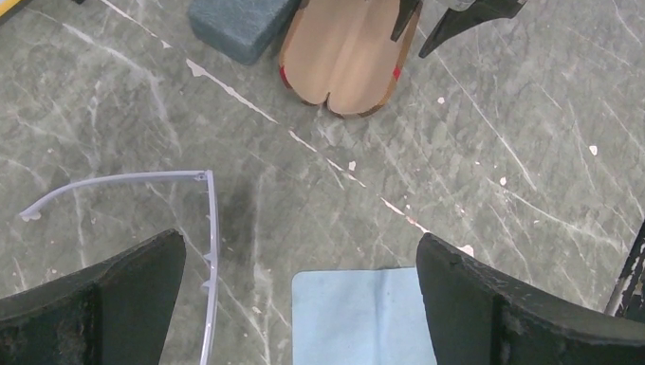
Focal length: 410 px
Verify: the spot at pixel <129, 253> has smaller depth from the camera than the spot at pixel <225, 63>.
Yes

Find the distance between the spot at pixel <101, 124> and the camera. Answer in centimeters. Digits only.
34.0

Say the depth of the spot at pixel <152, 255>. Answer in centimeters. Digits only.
11.8

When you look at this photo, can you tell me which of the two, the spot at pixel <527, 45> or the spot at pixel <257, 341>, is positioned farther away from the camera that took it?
spot at pixel <527, 45>

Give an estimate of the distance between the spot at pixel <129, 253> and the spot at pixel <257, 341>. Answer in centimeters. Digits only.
22.2

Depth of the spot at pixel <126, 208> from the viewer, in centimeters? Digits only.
32.4

